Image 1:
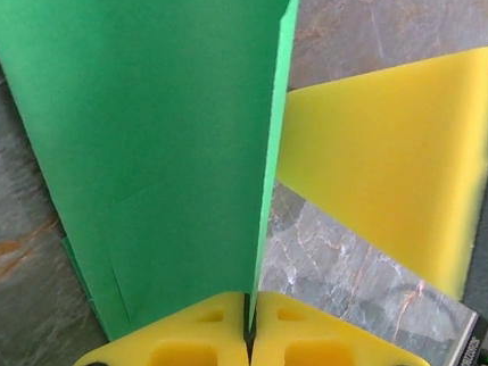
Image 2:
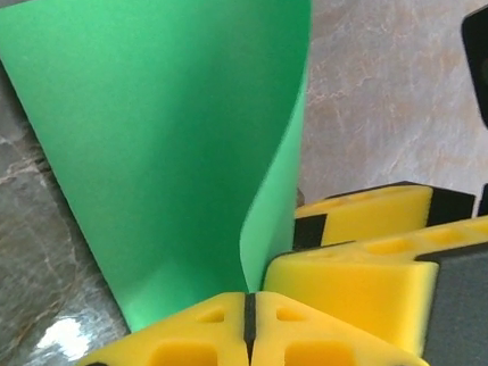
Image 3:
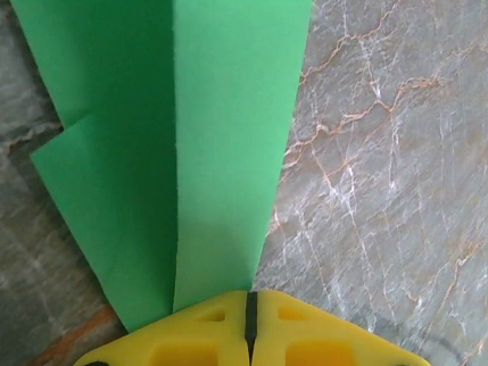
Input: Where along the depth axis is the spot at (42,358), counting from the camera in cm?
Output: 6.8
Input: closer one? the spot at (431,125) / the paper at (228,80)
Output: paper at (228,80)
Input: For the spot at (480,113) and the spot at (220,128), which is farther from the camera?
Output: spot at (480,113)
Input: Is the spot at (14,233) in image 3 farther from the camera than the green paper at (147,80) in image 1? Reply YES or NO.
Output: NO.
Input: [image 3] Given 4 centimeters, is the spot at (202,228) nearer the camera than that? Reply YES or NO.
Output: NO.
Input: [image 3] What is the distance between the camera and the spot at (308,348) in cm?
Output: 7.3
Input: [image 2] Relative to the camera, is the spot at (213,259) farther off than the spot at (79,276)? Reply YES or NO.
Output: YES.
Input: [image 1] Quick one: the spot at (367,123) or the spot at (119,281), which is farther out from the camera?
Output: spot at (119,281)
